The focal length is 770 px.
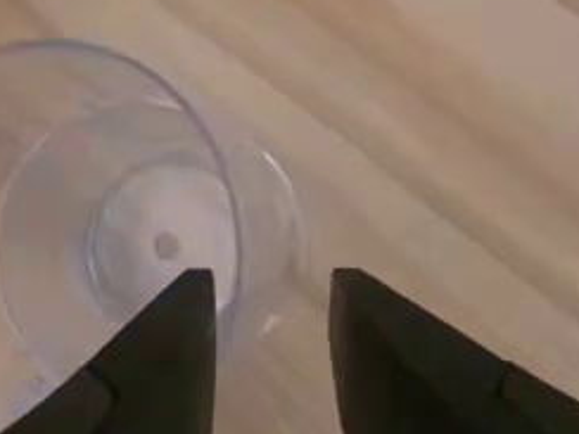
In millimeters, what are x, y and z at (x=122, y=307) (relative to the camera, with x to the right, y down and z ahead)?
(-47, 25, 215)

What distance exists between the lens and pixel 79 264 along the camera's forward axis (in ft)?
0.716

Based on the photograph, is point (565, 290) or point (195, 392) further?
point (565, 290)

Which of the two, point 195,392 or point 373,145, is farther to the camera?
point 373,145

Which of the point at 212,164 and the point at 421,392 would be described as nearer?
the point at 421,392

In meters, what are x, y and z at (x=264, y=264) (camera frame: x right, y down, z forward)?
(-0.007, 0.013, 0.211)

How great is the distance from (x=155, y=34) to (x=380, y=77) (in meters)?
0.066

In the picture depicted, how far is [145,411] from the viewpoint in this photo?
0.217 feet

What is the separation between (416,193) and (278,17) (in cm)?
6.2

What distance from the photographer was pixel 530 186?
20.2 centimetres

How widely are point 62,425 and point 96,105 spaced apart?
169mm

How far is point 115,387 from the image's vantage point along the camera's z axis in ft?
0.230

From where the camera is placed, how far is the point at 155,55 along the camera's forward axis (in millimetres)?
220

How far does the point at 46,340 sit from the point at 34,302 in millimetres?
11

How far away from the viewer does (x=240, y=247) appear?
208 millimetres

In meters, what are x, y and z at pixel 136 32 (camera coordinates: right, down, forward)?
(-0.045, -0.054, 0.221)

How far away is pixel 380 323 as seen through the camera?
0.089 meters

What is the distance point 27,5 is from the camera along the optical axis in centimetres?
22.7

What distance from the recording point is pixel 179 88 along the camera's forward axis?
0.218 metres

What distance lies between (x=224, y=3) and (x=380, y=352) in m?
0.154

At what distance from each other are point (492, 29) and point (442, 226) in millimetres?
53
